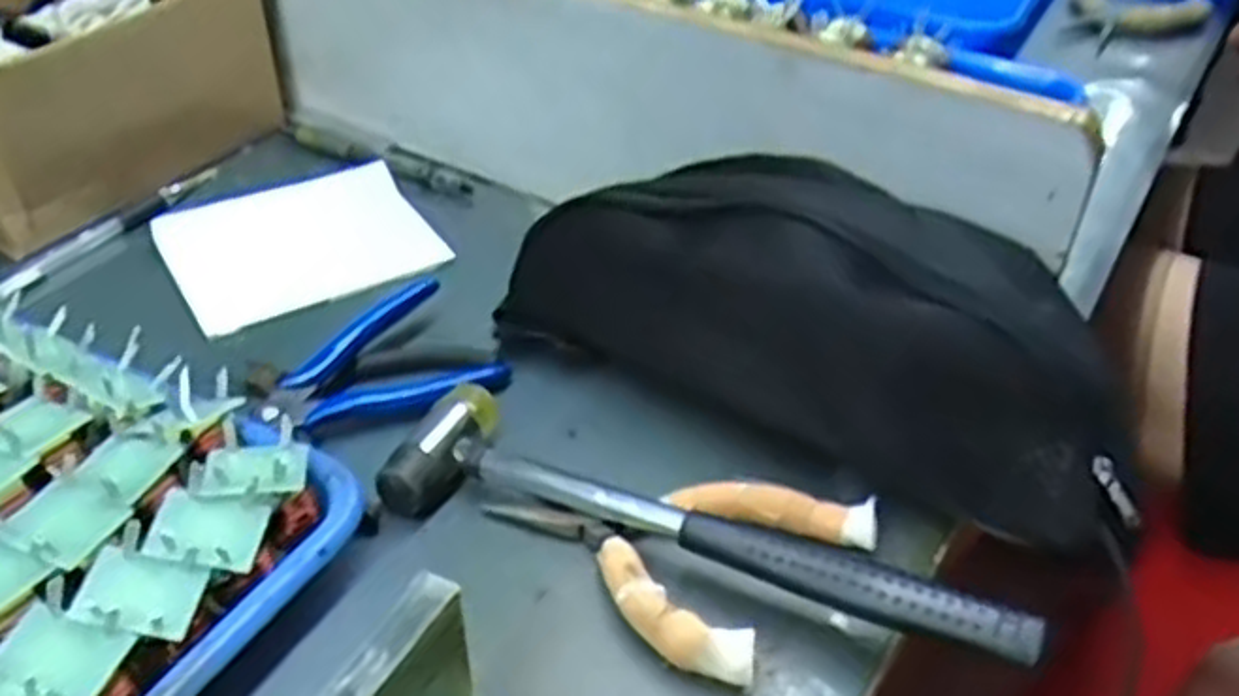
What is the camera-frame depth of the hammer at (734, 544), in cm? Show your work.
Opposite edges: (382, 464), (1047, 625)
Real span across the line of sight ≈ 25.9 cm
Span in pixels = √((1047 − 382)² + (625 − 464)²) = 684 px
Focal length ≈ 1100 px
Depth = focal length × real span / span in pixels = 1100 × 25.9 / 684 = 41.7 cm
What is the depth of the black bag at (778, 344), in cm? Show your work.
Opposite edges: (530, 228), (1138, 488)
Real span across the line of sight ≈ 28.4 cm
Span in pixels = √((1138 − 530)² + (488 − 228)²) = 661 px
Depth = focal length × real span / span in pixels = 1100 × 28.4 / 661 = 47.3 cm
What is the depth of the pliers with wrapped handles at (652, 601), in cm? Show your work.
Opposite edges: (482, 507), (876, 507)
Real span across the line of sight ≈ 15.1 cm
Span in pixels = 876 − 482 = 394 px
Depth = focal length × real span / span in pixels = 1100 × 15.1 / 394 = 42.2 cm
